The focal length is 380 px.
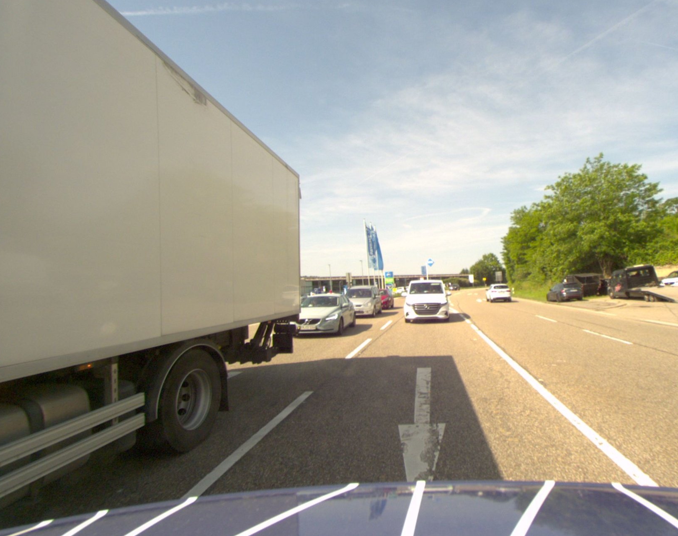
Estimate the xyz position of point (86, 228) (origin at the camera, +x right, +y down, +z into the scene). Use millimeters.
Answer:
(-1621, -246, 3027)

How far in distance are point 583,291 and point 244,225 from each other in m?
27.3

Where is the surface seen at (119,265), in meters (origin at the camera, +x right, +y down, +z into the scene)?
(-1.56, 0.00, 3.29)

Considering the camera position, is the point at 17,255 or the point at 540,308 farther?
the point at 540,308

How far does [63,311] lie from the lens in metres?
2.81

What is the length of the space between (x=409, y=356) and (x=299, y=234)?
13.1ft

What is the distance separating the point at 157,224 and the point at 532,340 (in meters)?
10.0

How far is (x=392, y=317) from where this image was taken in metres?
20.5

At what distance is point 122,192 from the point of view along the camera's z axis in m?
3.34

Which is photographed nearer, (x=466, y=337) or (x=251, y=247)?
(x=251, y=247)

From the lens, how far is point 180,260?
3.98 meters

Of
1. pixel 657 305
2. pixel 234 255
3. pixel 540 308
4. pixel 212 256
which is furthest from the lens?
pixel 540 308

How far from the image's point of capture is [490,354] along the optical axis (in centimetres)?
842

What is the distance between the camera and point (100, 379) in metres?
3.07

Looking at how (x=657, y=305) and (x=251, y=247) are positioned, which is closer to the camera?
(x=251, y=247)

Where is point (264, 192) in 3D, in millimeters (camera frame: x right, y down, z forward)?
(-963, -1059, 5910)

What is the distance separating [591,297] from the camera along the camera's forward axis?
27.0m

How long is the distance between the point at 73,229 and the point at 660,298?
25263 mm

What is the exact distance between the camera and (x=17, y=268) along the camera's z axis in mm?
2563

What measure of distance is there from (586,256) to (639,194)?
22.1 ft

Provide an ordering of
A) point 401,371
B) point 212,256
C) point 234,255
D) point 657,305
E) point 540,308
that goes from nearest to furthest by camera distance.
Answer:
point 212,256 < point 234,255 < point 401,371 < point 657,305 < point 540,308

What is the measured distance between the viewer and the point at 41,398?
8.73 feet

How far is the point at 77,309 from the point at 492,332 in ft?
39.0
